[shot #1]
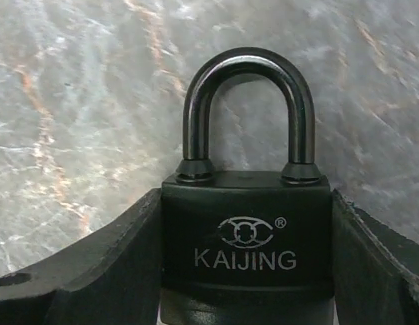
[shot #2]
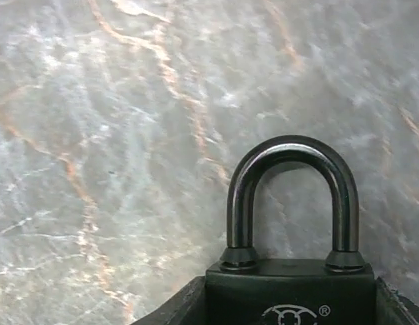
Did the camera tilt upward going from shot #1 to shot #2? yes
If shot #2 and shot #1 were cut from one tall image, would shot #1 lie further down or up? down
